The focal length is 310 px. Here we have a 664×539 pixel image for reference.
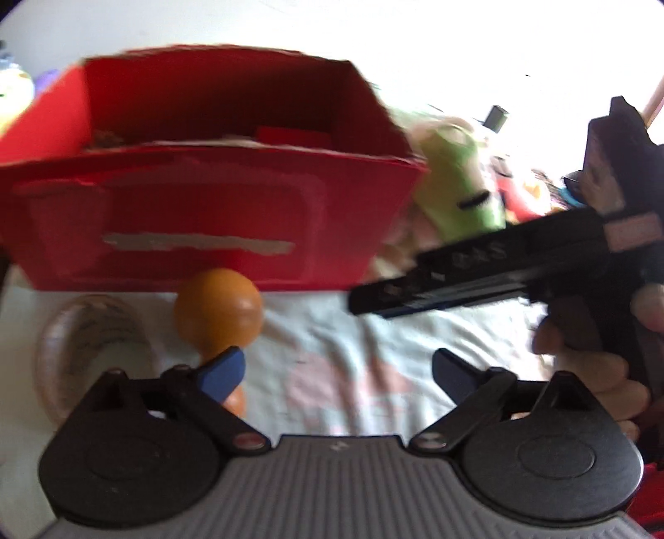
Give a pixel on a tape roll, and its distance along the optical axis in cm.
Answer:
(93,352), 16.3 cm

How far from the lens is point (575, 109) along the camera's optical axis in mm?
720

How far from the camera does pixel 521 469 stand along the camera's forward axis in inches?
1.78

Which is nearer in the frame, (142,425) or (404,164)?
(142,425)

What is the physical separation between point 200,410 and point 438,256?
0.10 metres

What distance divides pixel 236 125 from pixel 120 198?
0.20 metres

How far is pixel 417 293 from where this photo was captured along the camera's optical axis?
0.14m

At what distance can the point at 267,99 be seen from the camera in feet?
0.91

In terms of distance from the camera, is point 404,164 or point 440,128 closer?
point 404,164

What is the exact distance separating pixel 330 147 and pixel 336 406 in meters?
0.24

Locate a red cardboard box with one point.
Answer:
(199, 231)

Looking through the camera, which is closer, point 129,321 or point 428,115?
point 129,321

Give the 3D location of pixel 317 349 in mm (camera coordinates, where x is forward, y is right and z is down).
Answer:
(221, -18, 54)

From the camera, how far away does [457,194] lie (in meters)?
0.23

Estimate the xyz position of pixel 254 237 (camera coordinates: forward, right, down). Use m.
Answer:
(0.187, -0.055, -0.024)

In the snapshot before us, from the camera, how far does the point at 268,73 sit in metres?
0.25

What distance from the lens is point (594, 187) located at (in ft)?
0.39

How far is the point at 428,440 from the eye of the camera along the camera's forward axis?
60 millimetres

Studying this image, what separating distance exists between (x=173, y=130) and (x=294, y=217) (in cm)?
22.5
